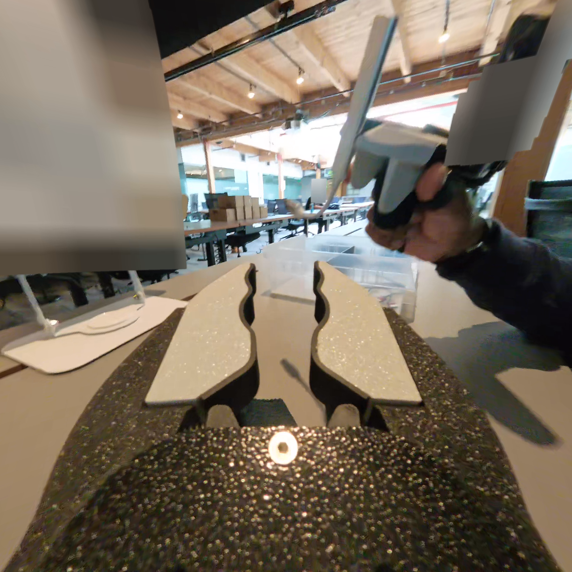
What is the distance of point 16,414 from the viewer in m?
0.24

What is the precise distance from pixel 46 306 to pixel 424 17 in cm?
625.3

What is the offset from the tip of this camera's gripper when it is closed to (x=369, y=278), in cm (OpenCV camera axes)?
(14.4, -0.1, 26.7)

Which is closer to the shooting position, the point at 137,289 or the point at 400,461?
the point at 400,461

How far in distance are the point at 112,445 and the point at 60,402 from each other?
11.55 inches

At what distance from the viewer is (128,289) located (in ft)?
7.86

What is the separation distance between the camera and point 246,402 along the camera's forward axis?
0.07 meters

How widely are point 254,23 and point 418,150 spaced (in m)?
4.93

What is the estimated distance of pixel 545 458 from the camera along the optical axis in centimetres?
18.4

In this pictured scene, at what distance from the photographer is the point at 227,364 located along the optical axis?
0.07 meters

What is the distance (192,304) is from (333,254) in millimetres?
357

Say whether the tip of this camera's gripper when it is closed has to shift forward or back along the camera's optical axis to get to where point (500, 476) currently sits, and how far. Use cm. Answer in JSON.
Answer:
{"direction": "back", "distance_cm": 9.4}

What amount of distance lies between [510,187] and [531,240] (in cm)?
145.1

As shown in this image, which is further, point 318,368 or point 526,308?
point 526,308

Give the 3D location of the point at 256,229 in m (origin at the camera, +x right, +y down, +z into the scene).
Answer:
(-0.339, -0.649, 2.746)

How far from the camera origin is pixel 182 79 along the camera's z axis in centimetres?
457.6

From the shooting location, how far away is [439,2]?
3286 mm

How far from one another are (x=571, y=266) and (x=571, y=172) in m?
4.83

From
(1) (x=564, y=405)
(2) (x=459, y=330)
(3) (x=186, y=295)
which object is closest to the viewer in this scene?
(1) (x=564, y=405)

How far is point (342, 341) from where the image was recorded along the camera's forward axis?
0.08 metres

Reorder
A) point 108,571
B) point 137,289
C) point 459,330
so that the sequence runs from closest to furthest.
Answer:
1. point 108,571
2. point 459,330
3. point 137,289

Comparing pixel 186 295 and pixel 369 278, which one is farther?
pixel 186 295

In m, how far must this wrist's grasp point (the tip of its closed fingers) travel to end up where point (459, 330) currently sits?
0.35

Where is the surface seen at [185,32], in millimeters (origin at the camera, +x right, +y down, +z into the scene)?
(-915, -2312, 2189)

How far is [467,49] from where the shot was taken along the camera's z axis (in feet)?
14.25

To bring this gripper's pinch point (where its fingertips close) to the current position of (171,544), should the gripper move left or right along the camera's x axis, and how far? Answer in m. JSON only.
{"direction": "left", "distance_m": 0.017}

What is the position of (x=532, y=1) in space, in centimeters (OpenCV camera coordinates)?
(343.7, -396.5, 334.9)
